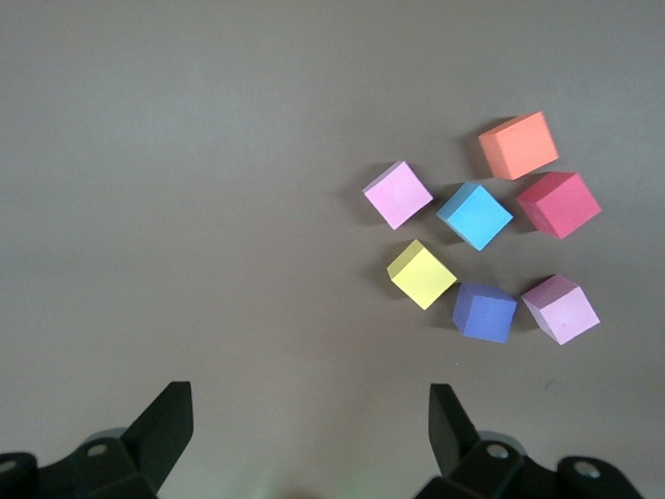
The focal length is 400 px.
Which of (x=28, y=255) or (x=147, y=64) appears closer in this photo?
(x=147, y=64)

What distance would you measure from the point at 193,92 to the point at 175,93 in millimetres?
25

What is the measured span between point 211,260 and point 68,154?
24.4 centimetres

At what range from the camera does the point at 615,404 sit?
0.637m

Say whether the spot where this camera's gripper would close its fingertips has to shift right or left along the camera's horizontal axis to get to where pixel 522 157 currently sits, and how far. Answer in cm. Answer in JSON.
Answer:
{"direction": "right", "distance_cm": 24.0}

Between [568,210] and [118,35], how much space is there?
62.1 cm

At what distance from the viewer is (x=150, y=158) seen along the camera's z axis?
556mm

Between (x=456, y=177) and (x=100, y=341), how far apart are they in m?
0.590

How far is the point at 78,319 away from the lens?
61.3 centimetres

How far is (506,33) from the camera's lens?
51.6cm

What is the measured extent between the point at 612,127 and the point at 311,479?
706 millimetres

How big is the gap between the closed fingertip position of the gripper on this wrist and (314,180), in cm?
43.0

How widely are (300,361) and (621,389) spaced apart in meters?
0.509

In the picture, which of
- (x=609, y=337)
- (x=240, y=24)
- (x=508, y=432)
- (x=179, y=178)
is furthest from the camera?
(x=508, y=432)

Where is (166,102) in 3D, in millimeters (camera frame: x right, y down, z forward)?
(-227, -204, 538)

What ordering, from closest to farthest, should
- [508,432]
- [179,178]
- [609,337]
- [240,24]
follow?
[240,24] < [179,178] < [609,337] < [508,432]

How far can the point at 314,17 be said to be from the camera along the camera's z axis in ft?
1.684

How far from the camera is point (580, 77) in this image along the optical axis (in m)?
0.527

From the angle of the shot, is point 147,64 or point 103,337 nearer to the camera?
point 147,64

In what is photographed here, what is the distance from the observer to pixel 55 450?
0.669m

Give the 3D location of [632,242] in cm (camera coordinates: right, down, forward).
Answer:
(42.9, -1.6, 57.7)

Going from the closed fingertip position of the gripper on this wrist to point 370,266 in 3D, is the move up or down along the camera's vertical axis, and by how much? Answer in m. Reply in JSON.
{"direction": "up", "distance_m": 0.044}

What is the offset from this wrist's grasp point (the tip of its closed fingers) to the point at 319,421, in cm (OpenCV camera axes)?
(-1.6, 20.9, 48.5)

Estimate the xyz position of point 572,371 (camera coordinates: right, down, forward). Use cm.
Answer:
(36.9, 18.4, 62.5)

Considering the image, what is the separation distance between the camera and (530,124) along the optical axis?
48.4cm

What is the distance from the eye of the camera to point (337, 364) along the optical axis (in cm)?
62.5

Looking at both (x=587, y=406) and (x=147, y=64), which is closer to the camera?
(x=147, y=64)
